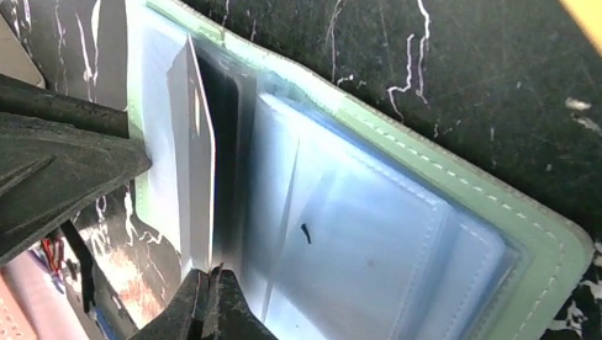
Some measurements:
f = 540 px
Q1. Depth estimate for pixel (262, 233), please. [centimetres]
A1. Approximately 15.6 centimetres.

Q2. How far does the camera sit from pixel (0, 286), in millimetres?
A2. Approximately 731 millimetres.

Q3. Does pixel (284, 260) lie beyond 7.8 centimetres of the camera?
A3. Yes.

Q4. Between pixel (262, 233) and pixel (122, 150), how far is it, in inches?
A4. Approximately 2.9 inches.

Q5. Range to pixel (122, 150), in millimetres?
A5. Approximately 195 millimetres.

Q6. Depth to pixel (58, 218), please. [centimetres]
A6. Approximately 19.5 centimetres.

